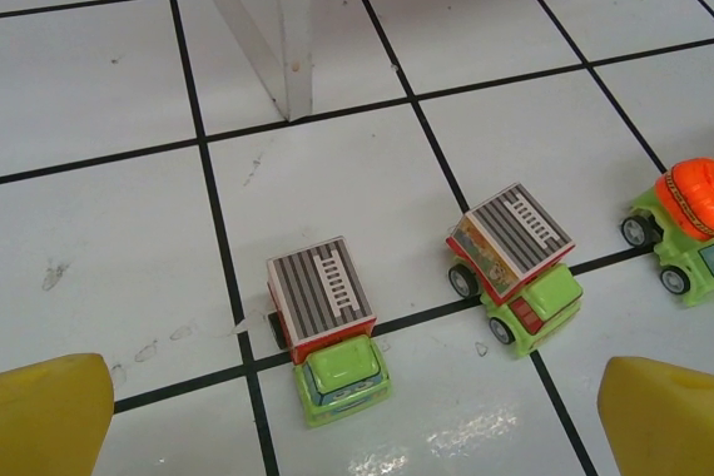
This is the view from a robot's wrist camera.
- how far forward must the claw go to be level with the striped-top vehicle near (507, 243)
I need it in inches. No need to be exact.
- ~3 inches
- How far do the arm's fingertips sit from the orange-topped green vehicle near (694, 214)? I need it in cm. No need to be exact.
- ~16 centimetres
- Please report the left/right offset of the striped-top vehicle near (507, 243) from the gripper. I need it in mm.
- Right 50 millimetres
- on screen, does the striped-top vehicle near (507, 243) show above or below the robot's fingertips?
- Above
